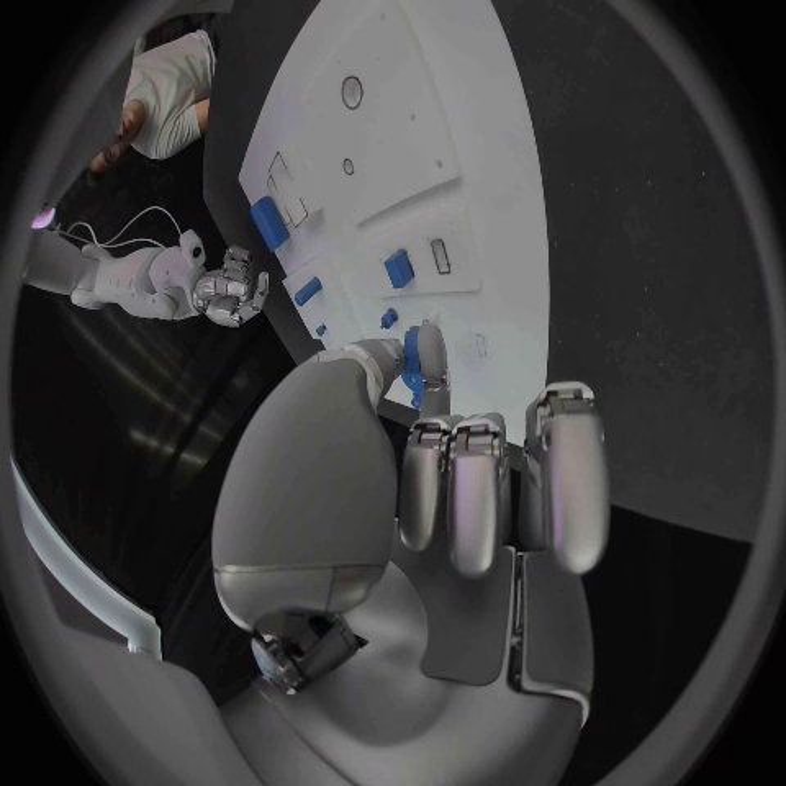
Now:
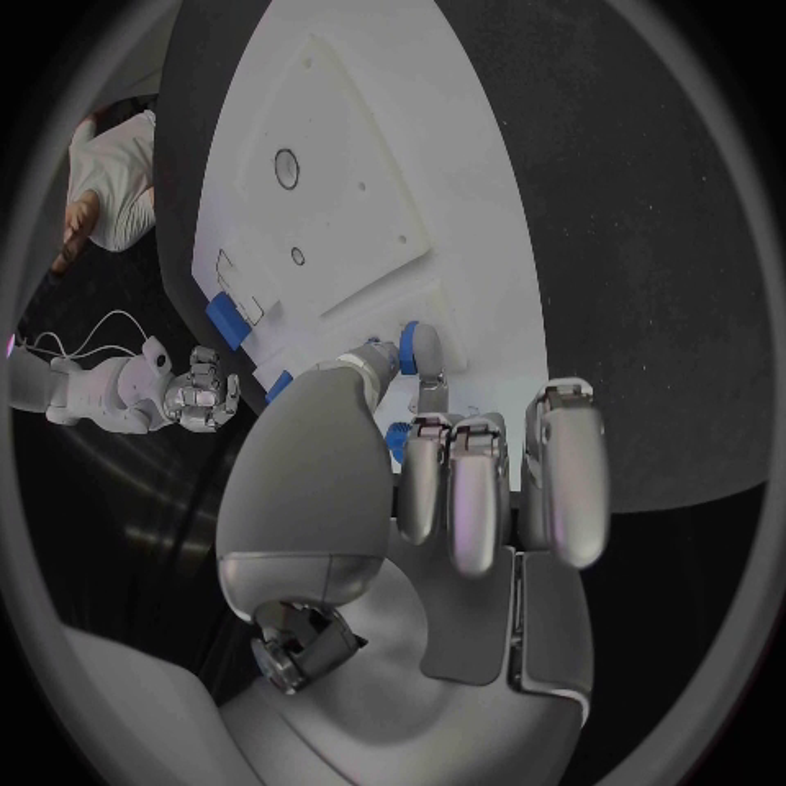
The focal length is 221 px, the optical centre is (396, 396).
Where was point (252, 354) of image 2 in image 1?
[285, 263]
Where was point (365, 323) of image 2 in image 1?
[397, 236]
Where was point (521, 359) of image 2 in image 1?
[527, 293]
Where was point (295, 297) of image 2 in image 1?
[338, 206]
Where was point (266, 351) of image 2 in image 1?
[299, 259]
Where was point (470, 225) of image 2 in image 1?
[495, 164]
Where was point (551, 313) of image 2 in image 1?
[557, 256]
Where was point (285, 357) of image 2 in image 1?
[317, 265]
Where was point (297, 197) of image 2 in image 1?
[357, 116]
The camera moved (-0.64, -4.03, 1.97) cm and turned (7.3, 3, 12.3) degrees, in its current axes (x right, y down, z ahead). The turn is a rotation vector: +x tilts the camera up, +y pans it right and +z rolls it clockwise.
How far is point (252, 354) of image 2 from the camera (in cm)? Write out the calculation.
Match in image 1: (285, 263)
Lens distortion: too large to triangulate
Depth: about 29.6 cm
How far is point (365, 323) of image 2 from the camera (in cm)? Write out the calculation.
Match in image 1: (397, 236)
Lens distortion: too large to triangulate
Depth: about 15.4 cm
